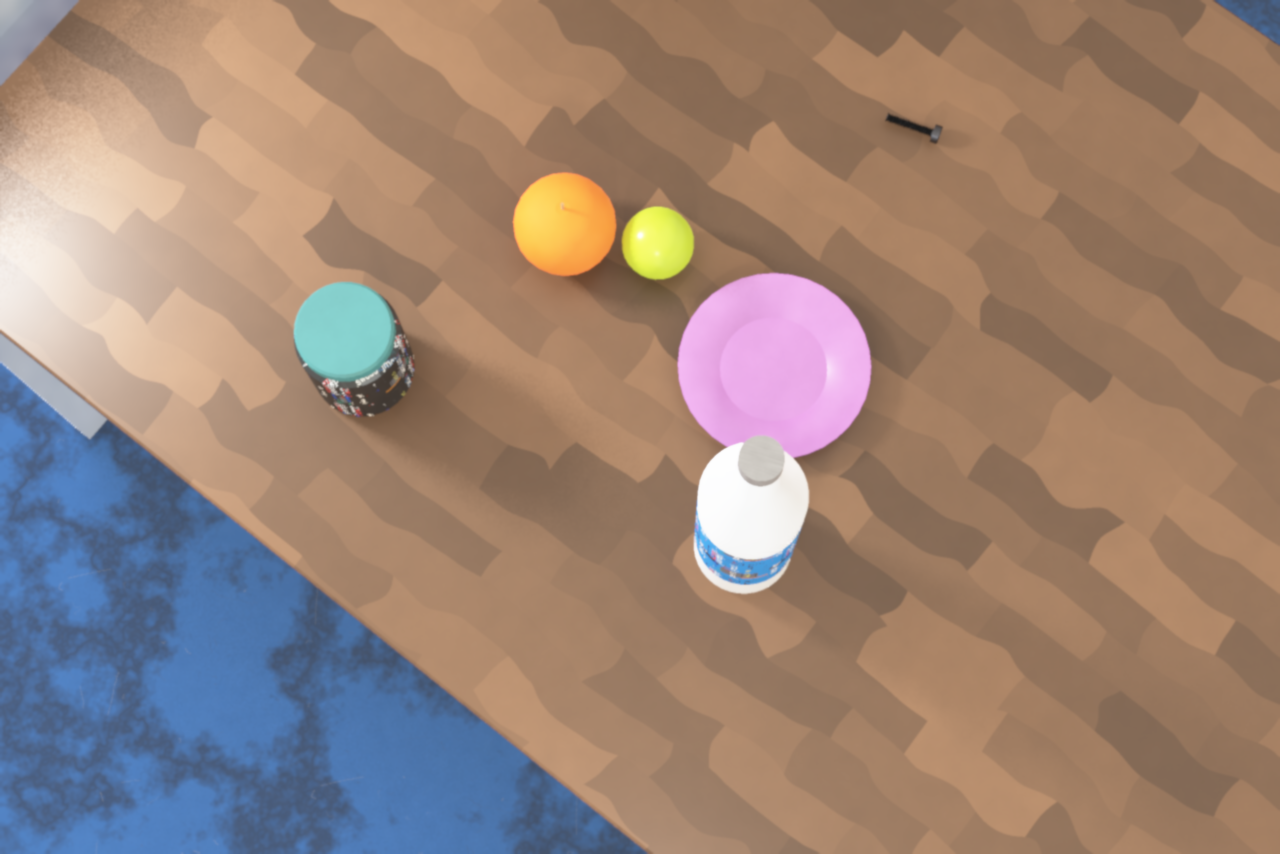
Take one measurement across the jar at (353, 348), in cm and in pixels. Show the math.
True size ≈ 7.8 cm
Opposite edges: (306, 372), (401, 325)
Size in pixels = √((401 - 306)² + (372 - 325)²) = 106 px
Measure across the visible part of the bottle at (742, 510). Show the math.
True size ≈ 7.2 cm
Opposite edges: (698, 496), (799, 530)
Size in pixels = √((799 - 698)² + (530 - 496)²) = 107 px
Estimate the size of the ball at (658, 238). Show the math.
True size ≈ 5.5 cm
Opposite edges: (658, 207), (658, 278)
Size in pixels = 278 - 207 = 71 px
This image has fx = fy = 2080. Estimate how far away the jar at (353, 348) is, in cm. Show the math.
Distance from the camera = focal length · true size / size in pixels = 2080 · 7.8 / 106 = 153.1 cm
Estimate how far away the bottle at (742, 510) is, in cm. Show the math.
Distance from the camera = focal length · true size / size in pixels = 2080 · 7.2 / 107 = 140.0 cm
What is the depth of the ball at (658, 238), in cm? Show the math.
Distance from the camera = focal length · true size / size in pixels = 2080 · 5.5 / 71 = 161.1 cm
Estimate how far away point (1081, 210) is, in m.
1.68
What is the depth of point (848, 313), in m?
1.65
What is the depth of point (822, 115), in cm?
170.1
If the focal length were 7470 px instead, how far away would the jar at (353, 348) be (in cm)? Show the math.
Distance from the camera = focal length · true size / size in pixels = 7470 · 7.8 / 106 = 549.7 cm
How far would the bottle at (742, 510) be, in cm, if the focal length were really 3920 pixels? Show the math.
Distance from the camera = focal length · true size / size in pixels = 3920 · 7.2 / 107 = 263.8 cm
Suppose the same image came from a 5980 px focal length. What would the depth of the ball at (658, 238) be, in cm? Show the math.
Distance from the camera = focal length · true size / size in pixels = 5980 · 5.5 / 71 = 463.2 cm
